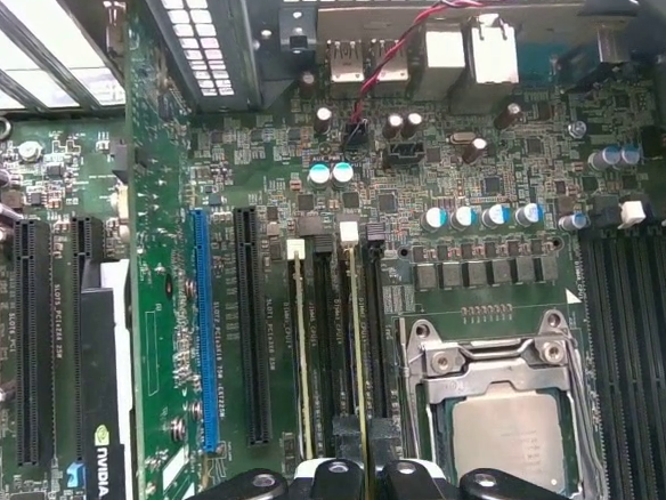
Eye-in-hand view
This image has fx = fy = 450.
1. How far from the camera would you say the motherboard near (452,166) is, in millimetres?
192
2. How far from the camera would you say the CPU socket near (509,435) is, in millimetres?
173
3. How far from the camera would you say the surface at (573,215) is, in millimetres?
186
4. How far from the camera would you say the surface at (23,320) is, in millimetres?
165
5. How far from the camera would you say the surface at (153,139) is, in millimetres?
128
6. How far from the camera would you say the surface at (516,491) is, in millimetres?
96
